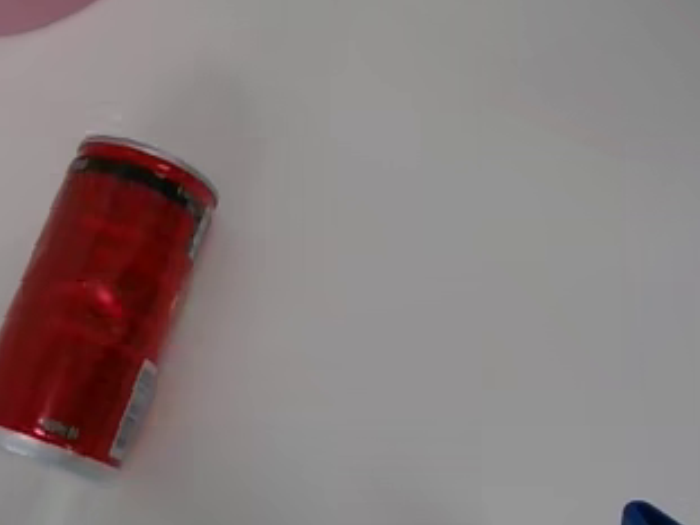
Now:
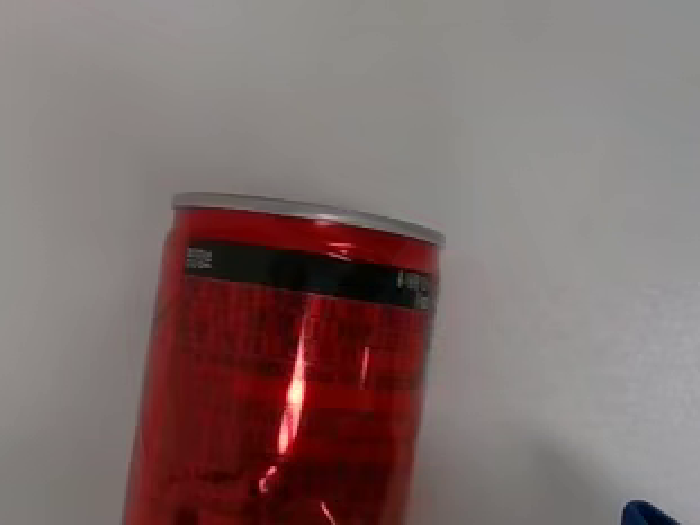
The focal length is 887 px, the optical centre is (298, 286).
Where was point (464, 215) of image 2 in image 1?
[239, 194]
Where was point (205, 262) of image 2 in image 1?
[84, 165]
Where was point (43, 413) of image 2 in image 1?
out of view
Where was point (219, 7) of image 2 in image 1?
[134, 78]
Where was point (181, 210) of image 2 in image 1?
[78, 145]
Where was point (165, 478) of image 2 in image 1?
[37, 269]
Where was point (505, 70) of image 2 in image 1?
[274, 124]
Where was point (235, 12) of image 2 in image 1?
[142, 81]
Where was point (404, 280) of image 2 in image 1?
[182, 191]
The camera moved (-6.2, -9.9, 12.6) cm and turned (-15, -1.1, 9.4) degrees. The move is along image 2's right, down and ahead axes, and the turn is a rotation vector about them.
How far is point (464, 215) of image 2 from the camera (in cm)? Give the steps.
Same point in image 1: (239, 194)
Lens distortion: small
Corrected for the turn = (239, 194) rotated by (15, 1.1, -9.4) degrees = (218, -41)
Disparity in y = -41 - 215 = -256 px
Pixels from centre = -41 - 286 = -327 px
Depth = (focal length · move down - pixels from centre · move ahead) / disparity = (887 · (-9.9) - (-327) · 12.6) / (-256) = (-8781.3 - (-4120.2)) / (-256) = -4661.1 / (-256) = 18.2 cm
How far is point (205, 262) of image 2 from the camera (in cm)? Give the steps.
Same point in image 1: (84, 165)
Lens distortion: small
Corrected for the turn = (84, 165) rotated by (15, 1.1, -9.4) degrees = (50, -45)
Disparity in y = -45 - 262 = -307 px
Pixels from centre = -45 - 286 = -331 px
Depth = (focal length · move down - pixels from centre · move ahead) / disparity = (887 · (-9.9) - (-331) · 12.6) / (-307) = (-8781.3 - (-4170.6)) / (-307) = -4610.7 / (-307) = 15.0 cm
